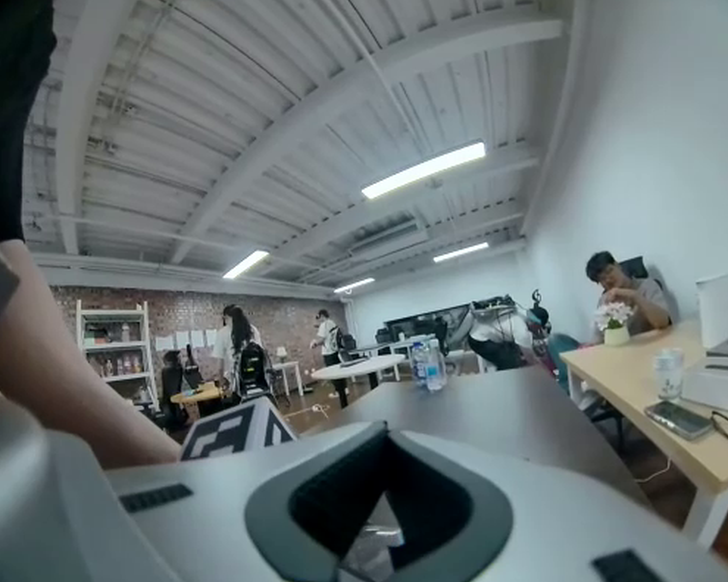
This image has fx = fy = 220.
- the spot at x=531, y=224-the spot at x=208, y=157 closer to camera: spot at x=208, y=157
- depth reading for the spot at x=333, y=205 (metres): 3.32
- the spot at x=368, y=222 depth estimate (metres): 3.31
